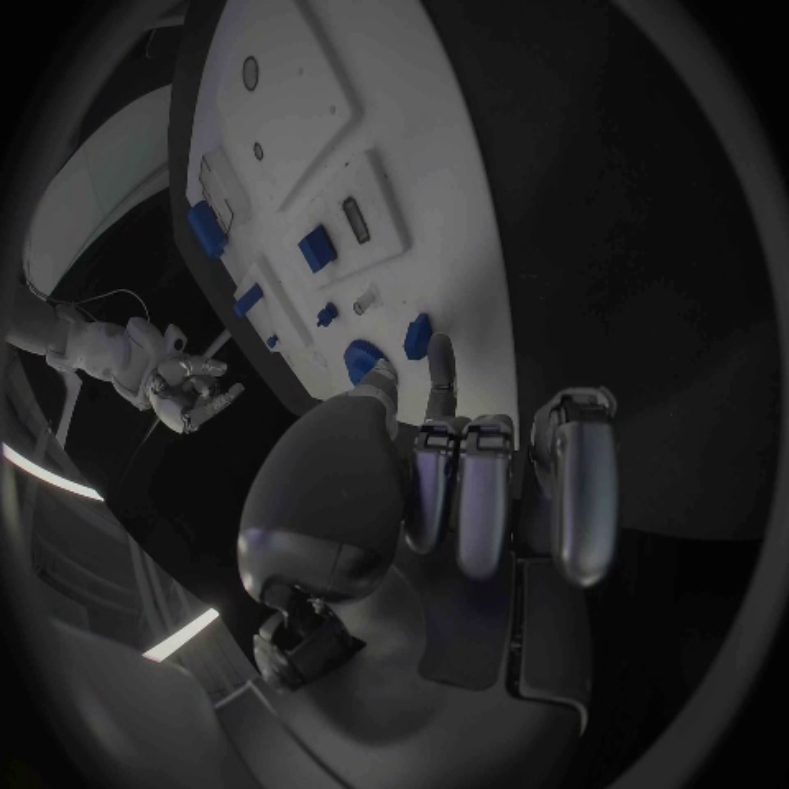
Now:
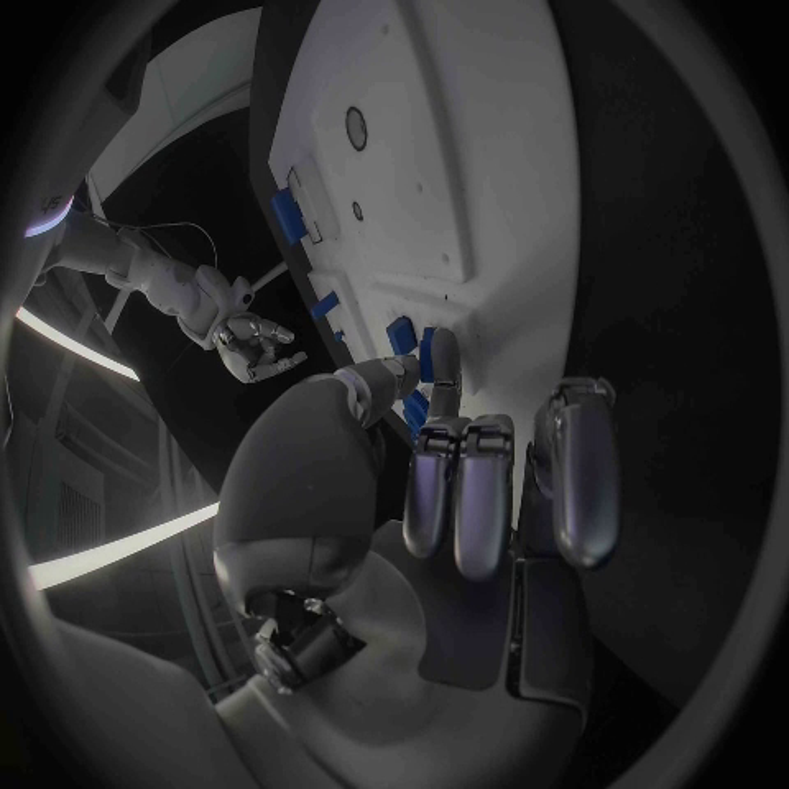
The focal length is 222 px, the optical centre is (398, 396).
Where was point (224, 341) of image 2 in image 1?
[156, 390]
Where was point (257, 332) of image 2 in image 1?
[188, 372]
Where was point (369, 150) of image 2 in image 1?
[261, 82]
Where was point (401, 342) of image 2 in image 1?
[316, 250]
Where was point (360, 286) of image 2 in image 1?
[278, 256]
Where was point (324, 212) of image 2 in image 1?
[234, 190]
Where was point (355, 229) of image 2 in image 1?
[260, 176]
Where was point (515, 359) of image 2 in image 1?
[429, 165]
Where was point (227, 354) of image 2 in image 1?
[161, 405]
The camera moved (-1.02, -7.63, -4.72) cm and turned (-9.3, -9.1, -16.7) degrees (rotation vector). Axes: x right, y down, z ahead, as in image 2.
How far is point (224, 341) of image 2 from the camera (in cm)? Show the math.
Same point in image 1: (156, 390)
Lens distortion: too large to triangulate
Depth by eye ≈ 31.6 cm
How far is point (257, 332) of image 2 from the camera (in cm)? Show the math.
Same point in image 1: (188, 372)
Lens distortion: too large to triangulate
Depth by eye ≈ 32.8 cm
